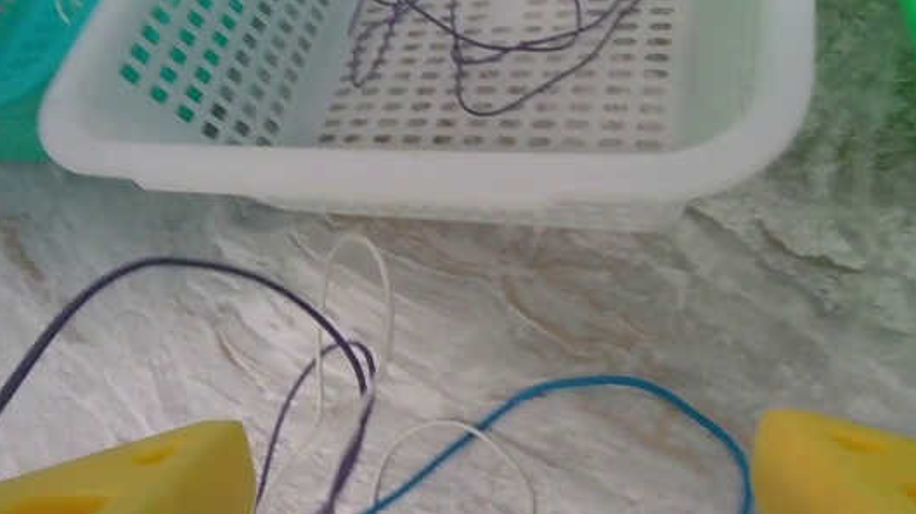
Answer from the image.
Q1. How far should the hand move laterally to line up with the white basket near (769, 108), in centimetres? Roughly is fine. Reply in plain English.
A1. Approximately 7 cm right.

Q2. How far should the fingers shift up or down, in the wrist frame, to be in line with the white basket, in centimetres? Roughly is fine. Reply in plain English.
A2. That's 2 cm up, gripper frame.

